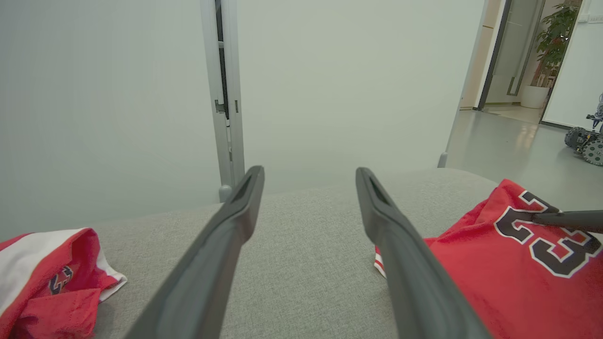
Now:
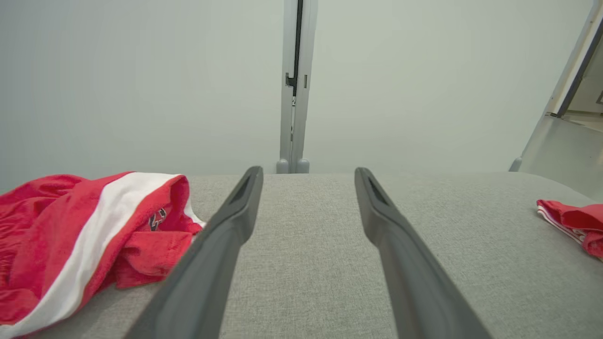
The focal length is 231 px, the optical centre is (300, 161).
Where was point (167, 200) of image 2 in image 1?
[69, 259]
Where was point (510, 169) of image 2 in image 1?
[439, 164]
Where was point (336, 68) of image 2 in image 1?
[265, 91]
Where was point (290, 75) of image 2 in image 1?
[220, 102]
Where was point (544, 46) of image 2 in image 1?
[445, 56]
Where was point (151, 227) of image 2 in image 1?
[53, 290]
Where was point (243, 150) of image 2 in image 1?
[181, 181]
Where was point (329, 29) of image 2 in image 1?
[252, 56]
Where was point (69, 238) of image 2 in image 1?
out of view
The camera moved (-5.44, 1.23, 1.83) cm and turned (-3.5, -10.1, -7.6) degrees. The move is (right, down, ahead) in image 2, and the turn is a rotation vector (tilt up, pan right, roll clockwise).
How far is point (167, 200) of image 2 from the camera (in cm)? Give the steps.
Same point in image 1: (69, 259)
Lens distortion: too large to triangulate
Estimated depth ≈ 21.6 cm
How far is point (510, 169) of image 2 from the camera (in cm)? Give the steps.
Same point in image 1: (439, 164)
Lens distortion: too large to triangulate
Estimated depth ≈ 96.0 cm
